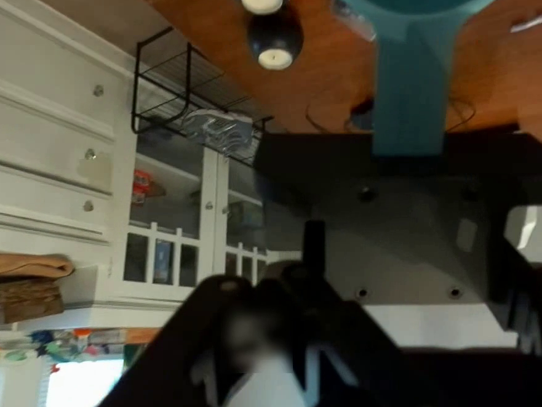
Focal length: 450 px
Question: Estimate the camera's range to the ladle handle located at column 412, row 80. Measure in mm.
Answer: around 129 mm

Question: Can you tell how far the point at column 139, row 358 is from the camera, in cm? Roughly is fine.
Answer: around 9 cm

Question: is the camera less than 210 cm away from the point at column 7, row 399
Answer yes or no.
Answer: yes

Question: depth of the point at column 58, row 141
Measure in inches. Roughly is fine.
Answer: around 61 in

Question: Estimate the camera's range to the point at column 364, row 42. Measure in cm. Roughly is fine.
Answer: around 57 cm

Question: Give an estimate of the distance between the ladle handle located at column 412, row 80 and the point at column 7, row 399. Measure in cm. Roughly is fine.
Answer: around 192 cm

